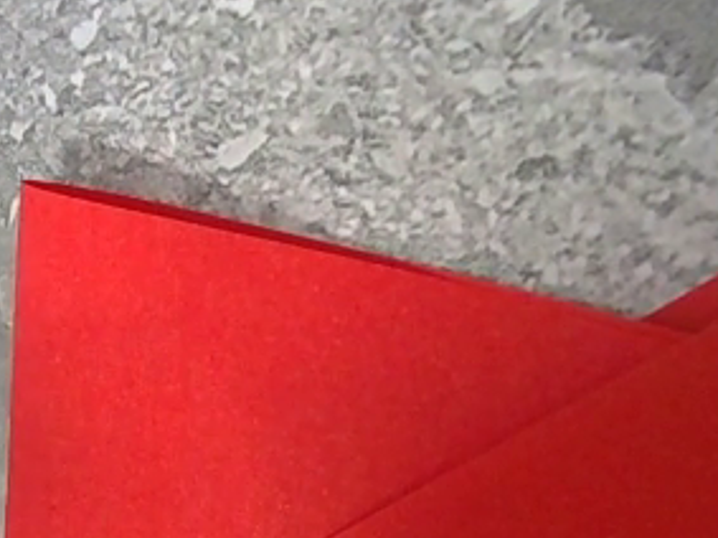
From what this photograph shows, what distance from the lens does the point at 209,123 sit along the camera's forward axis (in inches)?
3.81

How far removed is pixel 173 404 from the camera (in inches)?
3.85

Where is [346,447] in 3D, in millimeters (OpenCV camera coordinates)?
(-1, 16, 89)

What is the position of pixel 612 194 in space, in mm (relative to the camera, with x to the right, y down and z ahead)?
(19, -6, 78)

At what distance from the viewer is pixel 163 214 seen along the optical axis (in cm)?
9.6

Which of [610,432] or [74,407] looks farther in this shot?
[74,407]

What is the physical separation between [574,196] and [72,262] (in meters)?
0.052

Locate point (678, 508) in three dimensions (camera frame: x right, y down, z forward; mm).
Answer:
(24, 18, 74)

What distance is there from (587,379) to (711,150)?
0.76 inches

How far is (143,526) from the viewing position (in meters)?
0.101

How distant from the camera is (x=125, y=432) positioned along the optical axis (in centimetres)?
10.1

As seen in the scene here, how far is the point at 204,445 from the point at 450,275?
3.1 cm

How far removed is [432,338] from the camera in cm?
8.4

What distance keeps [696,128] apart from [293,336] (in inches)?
1.51

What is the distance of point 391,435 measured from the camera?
86mm

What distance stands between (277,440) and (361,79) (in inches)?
1.32

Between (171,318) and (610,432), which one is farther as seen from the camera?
(171,318)

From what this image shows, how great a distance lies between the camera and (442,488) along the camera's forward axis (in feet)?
0.274

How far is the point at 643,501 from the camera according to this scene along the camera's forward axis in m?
0.076
